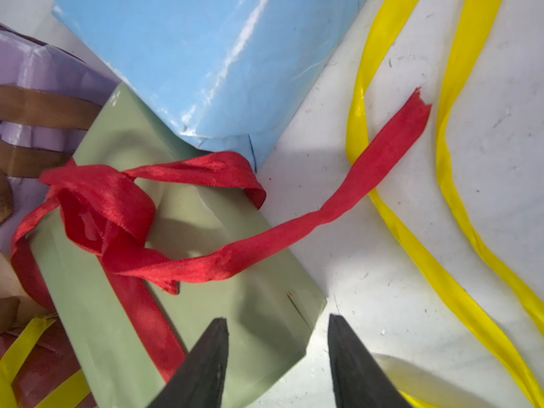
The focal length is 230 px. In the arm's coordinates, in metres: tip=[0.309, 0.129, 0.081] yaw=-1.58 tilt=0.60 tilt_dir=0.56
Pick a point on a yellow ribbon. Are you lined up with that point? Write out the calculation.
Yellow ribbon: pixel (73, 393)
Where the gripper would land if lowered vertically: (282, 321)
Offset right in the image ≈ -0.148 m
Offset up in the image ≈ -0.070 m
Image right, in the arm's axes = (cos(yaw), sin(yaw)) = (cos(-1.58), sin(-1.58)) = (-0.009, -1.000)
Image up, in the arm's axes = (-sin(yaw), cos(yaw)) = (1.000, -0.009)
Move = offset right · image right + offset up · image up = -0.148 · (-0.009, -1.000) + (-0.070) · (1.000, -0.009) = (-0.069, 0.149) m
New position = tip + move = (0.309, 0.129) + (-0.069, 0.149) = (0.240, 0.278) m
Length of the move = √((-0.069)² + 0.149²) = 0.164 m
Lined up (within 0.02 m)? 0.164 ≥ 0.02, so no
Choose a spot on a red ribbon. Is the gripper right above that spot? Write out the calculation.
Red ribbon: pixel (107, 208)
Where the gripper would land if lowered vertically: (282, 321)
Offset right in the image ≈ -0.068 m
Offset up in the image ≈ 0.046 m
Image right, in the arm's axes = (cos(yaw), sin(yaw)) = (cos(-1.58), sin(-1.58)) = (-0.009, -1.000)
Image up, in the arm's axes = (-sin(yaw), cos(yaw)) = (1.000, -0.009)
Move = offset right · image right + offset up · image up = -0.068 · (-0.009, -1.000) + 0.046 · (1.000, -0.009) = (0.047, 0.068) m
New position = tip + move = (0.309, 0.129) + (0.047, 0.068) = (0.356, 0.197) m
Length of the move = √(0.047² + 0.068²) = 0.083 m
Lined up (within 0.02 m)? 0.083 ≥ 0.02, so no
